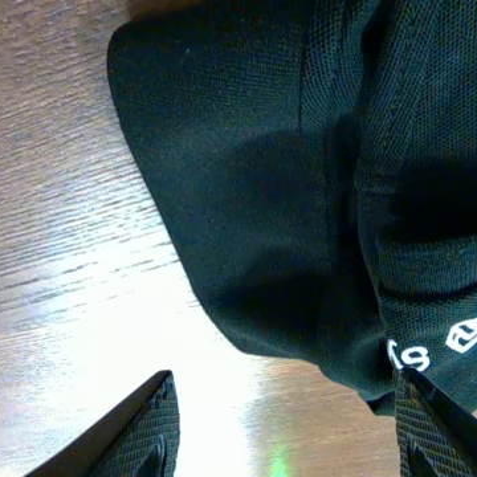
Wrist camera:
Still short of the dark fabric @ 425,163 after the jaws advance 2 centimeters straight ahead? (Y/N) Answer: Y
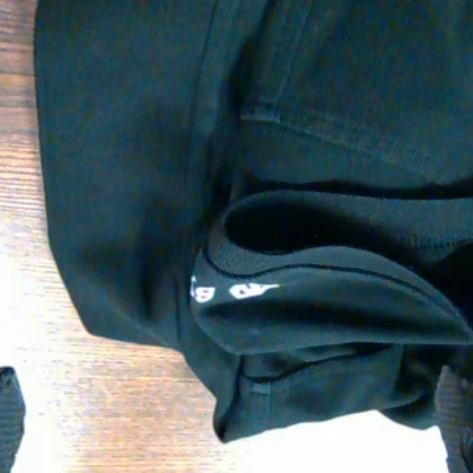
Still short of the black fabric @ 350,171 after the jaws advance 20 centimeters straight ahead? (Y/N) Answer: N
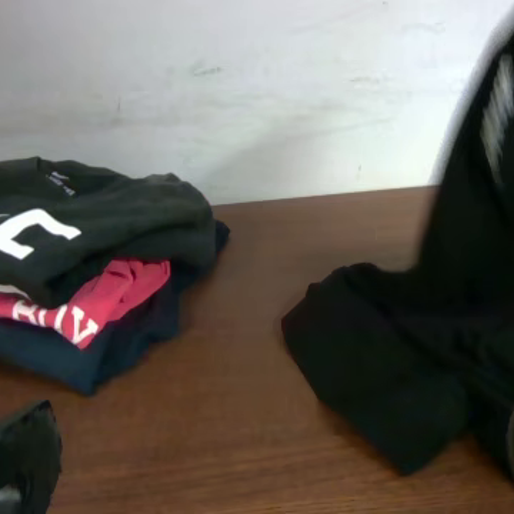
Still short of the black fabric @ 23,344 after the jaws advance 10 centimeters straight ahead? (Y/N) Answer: Y
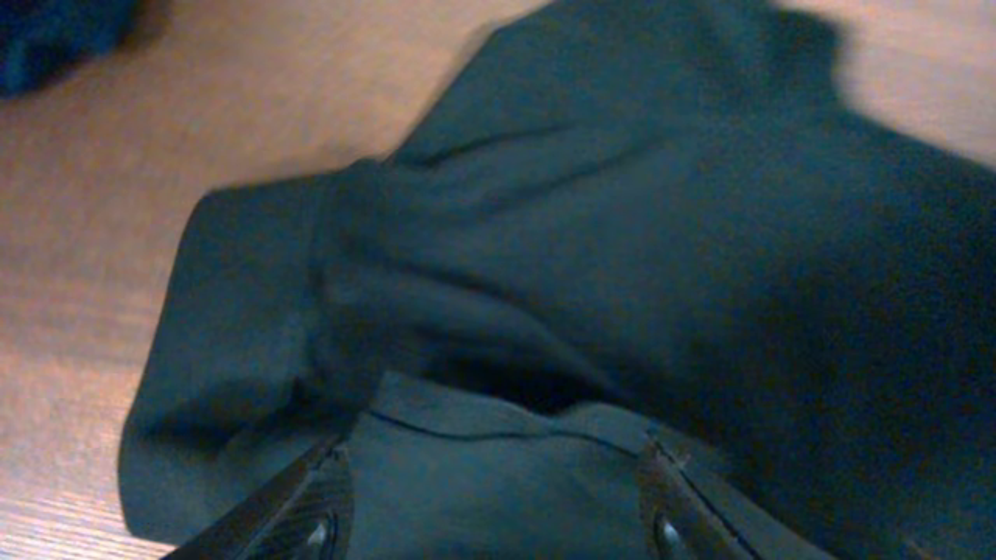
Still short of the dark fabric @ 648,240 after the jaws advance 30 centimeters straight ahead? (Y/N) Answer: N
